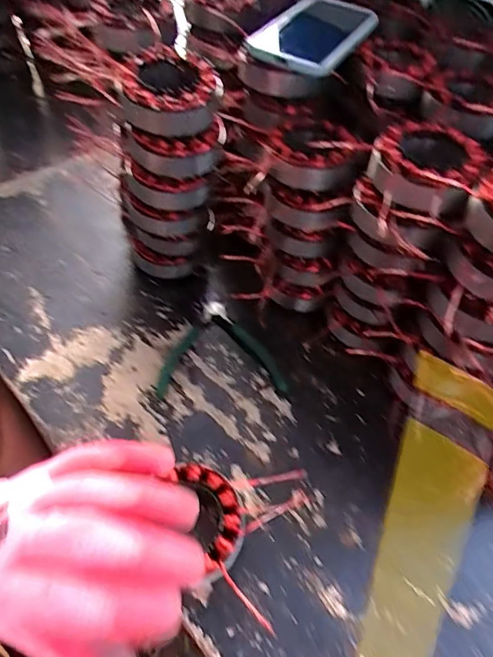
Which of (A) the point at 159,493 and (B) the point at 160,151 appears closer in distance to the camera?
(A) the point at 159,493

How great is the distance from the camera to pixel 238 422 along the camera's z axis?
0.44 meters

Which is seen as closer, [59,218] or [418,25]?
[418,25]

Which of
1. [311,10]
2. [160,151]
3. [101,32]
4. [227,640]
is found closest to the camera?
[227,640]

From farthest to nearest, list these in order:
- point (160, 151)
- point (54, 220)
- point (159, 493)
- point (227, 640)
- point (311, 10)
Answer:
point (54, 220), point (311, 10), point (160, 151), point (227, 640), point (159, 493)

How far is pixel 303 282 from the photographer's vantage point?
0.50 meters

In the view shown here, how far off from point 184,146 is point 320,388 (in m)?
0.28

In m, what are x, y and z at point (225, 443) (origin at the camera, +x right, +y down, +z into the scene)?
(-0.020, 0.112, 0.424)

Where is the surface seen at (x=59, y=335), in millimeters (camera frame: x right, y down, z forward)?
(-206, 8, 483)

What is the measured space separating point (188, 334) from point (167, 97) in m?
0.24

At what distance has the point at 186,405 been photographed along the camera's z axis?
0.44 meters

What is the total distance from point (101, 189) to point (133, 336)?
0.859 feet

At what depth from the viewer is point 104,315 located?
504mm

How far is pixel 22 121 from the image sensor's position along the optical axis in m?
0.74

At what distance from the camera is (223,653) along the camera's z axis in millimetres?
320

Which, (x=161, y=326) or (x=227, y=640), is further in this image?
(x=161, y=326)

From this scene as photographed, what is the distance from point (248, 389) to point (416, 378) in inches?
6.83

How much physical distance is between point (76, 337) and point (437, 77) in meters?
0.46

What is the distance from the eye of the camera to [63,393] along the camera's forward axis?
1.430 feet

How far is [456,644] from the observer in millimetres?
336

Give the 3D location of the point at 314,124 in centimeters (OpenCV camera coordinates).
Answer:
(7.0, -21.1, 45.5)

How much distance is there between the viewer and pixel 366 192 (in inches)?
15.13

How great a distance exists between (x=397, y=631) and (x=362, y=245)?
0.33 m
